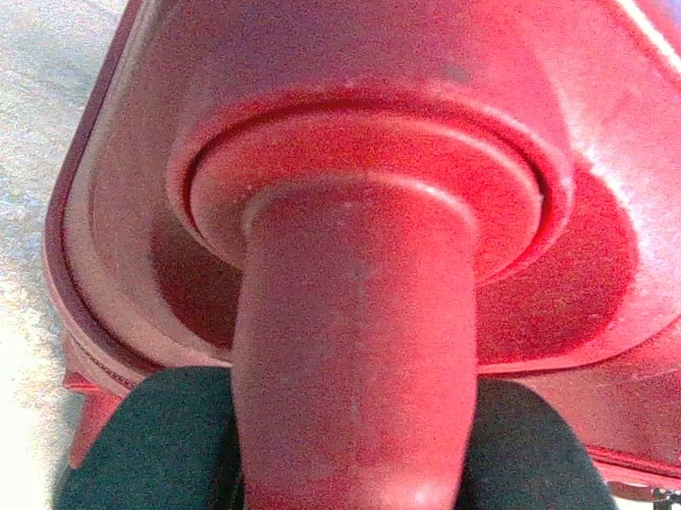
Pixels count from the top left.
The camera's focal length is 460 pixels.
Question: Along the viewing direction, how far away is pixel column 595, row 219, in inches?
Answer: 2.8 in.

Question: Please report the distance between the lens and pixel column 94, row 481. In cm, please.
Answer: 5.9 cm.

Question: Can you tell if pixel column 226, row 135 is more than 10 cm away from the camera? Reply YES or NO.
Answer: NO.

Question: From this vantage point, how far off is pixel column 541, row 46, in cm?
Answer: 5.4 cm.

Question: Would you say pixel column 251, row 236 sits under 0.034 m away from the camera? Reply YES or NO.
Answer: NO.

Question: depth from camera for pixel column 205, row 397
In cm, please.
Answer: 7.0 cm.

